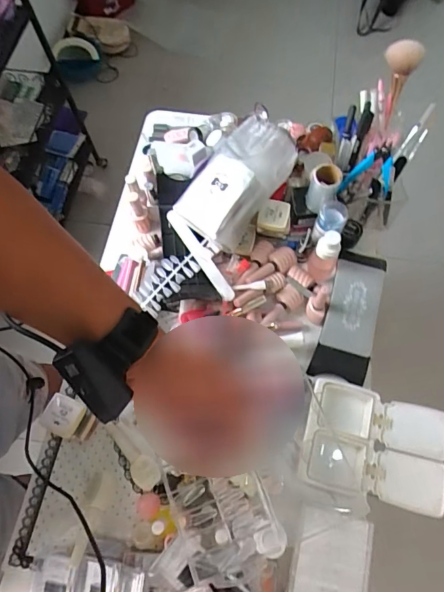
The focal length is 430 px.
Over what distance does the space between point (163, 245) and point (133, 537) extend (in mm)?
417

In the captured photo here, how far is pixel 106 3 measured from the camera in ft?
5.689

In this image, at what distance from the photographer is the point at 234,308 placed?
63.3 cm

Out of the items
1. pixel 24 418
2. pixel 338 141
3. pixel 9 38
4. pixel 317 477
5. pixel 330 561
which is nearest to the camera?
pixel 330 561

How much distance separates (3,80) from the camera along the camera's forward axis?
1.215m

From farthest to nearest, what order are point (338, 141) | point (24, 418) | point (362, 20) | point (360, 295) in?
1. point (362, 20)
2. point (24, 418)
3. point (338, 141)
4. point (360, 295)

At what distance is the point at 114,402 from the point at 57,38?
1693mm

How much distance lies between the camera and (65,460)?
59.0cm

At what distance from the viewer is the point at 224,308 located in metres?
0.638

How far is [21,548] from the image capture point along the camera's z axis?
21.61 inches

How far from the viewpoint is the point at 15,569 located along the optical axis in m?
0.539

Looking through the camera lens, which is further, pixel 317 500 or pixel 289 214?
pixel 289 214

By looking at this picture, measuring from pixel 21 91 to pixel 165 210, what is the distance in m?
0.875

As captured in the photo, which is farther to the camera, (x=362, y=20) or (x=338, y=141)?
(x=362, y=20)

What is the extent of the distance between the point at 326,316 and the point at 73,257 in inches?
15.18

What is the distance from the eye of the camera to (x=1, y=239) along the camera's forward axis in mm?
325

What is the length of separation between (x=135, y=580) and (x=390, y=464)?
0.341 meters

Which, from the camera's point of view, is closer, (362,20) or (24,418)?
(24,418)

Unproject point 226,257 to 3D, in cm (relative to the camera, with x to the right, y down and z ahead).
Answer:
(0.8, -6.2, 68.3)

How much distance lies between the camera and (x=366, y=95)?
663 millimetres

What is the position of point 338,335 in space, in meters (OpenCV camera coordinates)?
(0.167, 0.056, 0.610)

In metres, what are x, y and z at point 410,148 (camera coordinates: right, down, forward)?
(0.275, -0.216, 0.617)

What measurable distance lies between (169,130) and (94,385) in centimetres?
58.0
